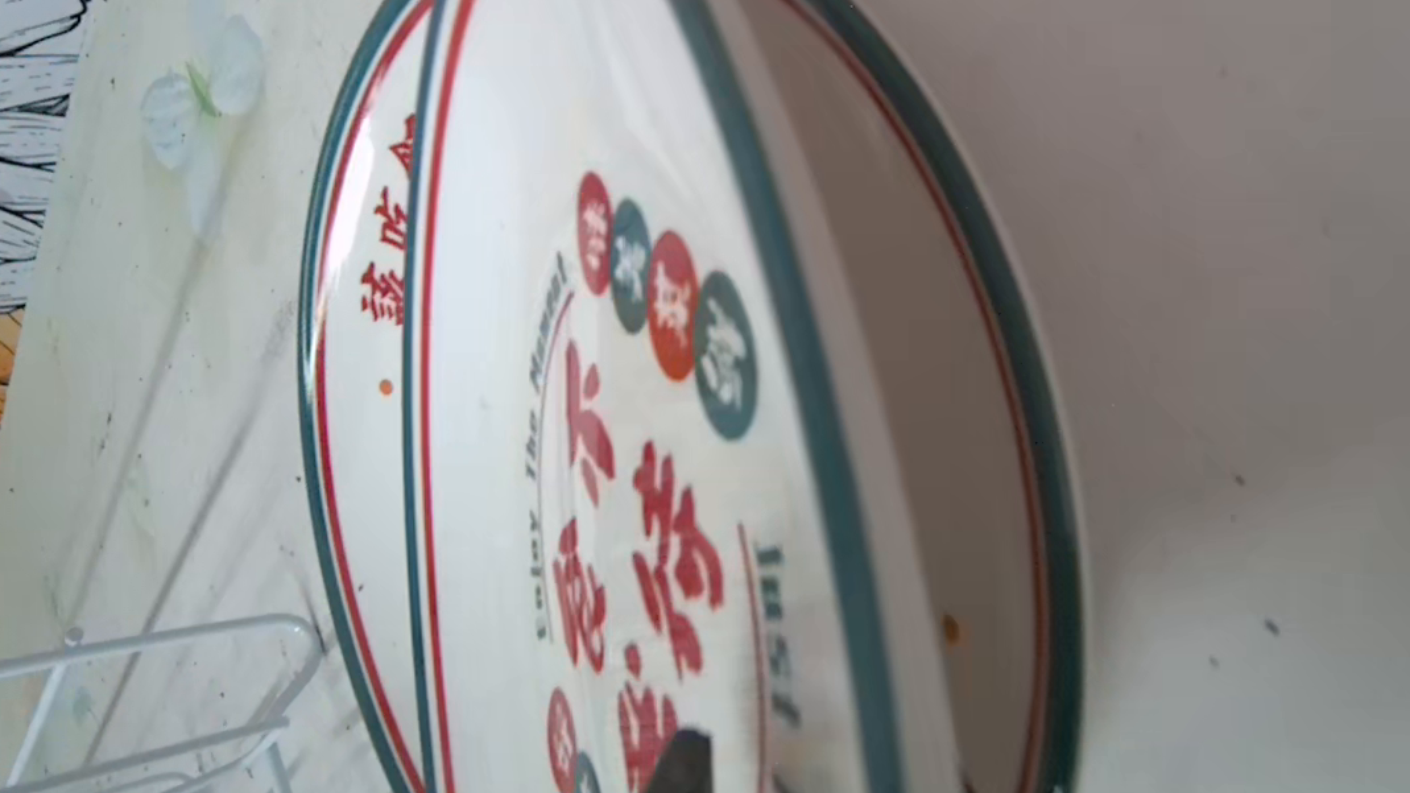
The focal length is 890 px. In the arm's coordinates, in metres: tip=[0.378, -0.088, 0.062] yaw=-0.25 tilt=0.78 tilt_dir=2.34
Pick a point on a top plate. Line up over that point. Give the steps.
Top plate: pixel (602, 325)
Spot straight below the gripper: (789, 779)
Offset right in the image ≈ -0.047 m
Offset up in the image ≈ 0.040 m
Image right, in the arm's axes = (cos(yaw), sin(yaw)) = (cos(-0.25), sin(-0.25)) = (0.969, -0.247)
Image up, in the arm's axes = (-sin(yaw), cos(yaw)) = (0.247, 0.969)
Move = offset right · image right + offset up · image up = -0.047 · (0.969, -0.247) + 0.040 · (0.247, 0.969) = (-0.036, 0.050) m
New position = tip + move = (0.378, -0.088) + (-0.036, 0.050) = (0.342, -0.038) m
Length of the move = √((-0.036)² + 0.050²) = 0.062 m
Already lined up (within 0.02 m)? 0.062 ≥ 0.02, so no
